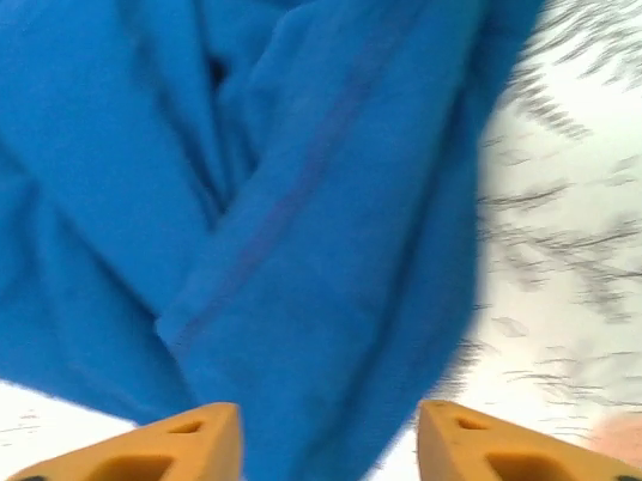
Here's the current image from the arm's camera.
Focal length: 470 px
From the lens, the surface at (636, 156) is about 15 centimeters away.
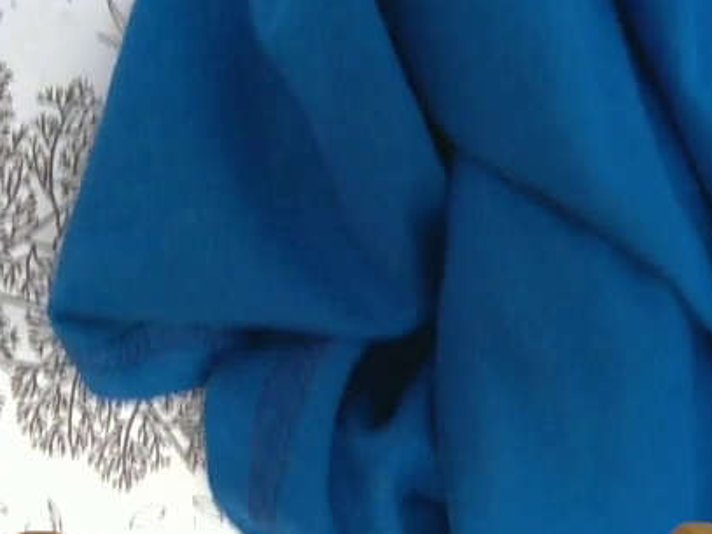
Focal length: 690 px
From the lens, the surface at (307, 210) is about 12 centimeters away.
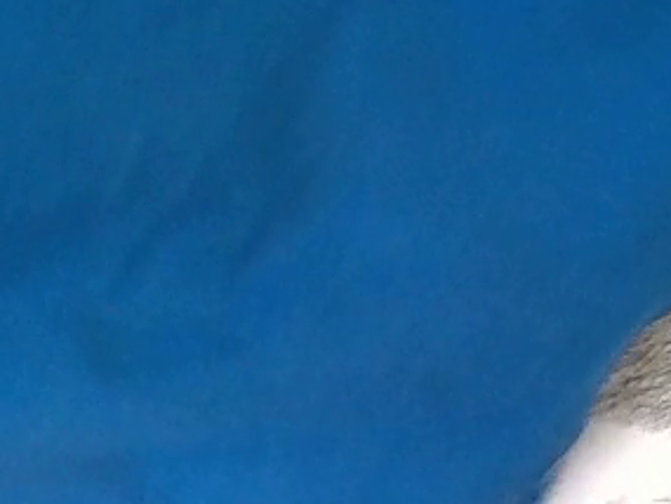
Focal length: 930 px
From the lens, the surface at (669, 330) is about 17 centimeters away.
